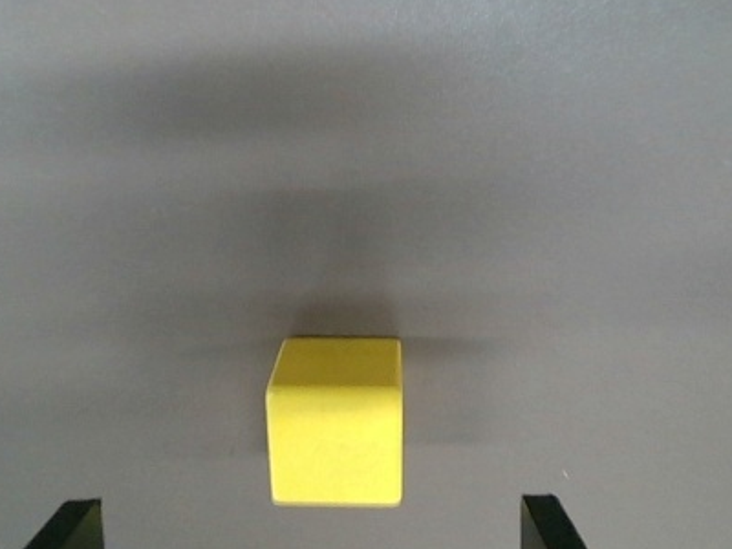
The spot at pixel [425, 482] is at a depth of 32 centimeters.
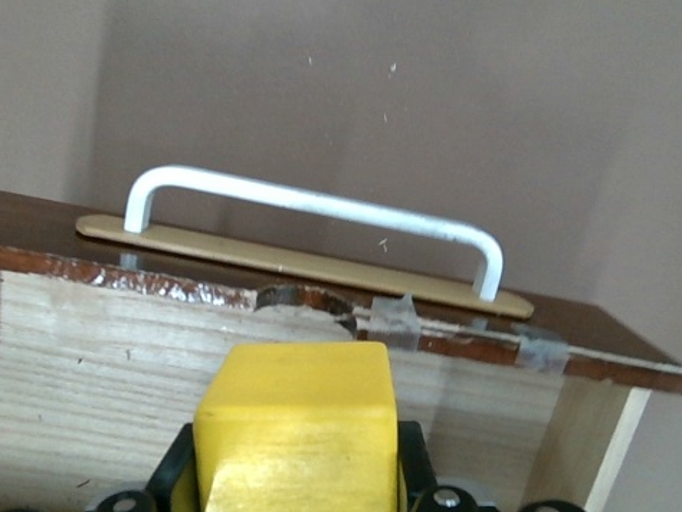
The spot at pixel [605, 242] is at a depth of 41 centimeters.
